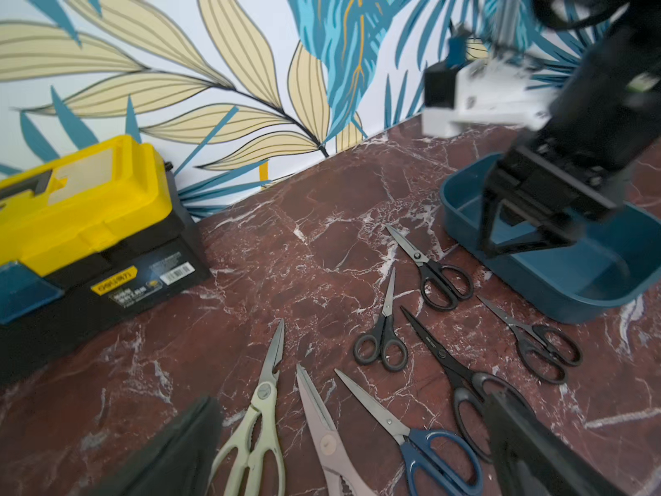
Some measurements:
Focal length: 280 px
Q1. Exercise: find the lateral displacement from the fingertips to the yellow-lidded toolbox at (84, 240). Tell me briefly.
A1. Maybe 301 mm left.

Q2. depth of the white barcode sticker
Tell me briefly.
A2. About 408 mm.

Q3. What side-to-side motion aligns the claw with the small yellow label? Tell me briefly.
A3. Maybe 314 mm left.

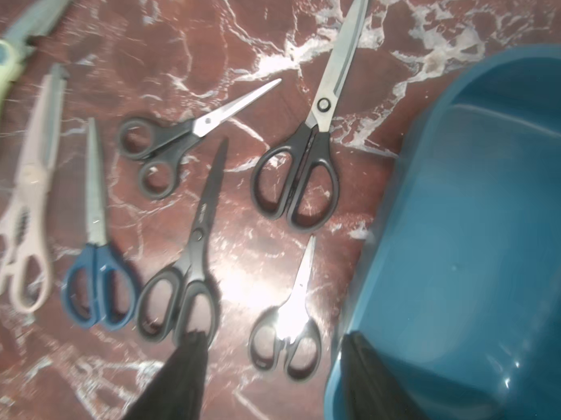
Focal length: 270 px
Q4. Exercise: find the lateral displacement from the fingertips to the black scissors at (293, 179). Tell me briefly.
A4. Maybe 15 mm right.

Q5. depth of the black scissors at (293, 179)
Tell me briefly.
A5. About 213 mm.

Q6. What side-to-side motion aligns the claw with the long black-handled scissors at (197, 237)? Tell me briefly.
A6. Maybe 62 mm left.

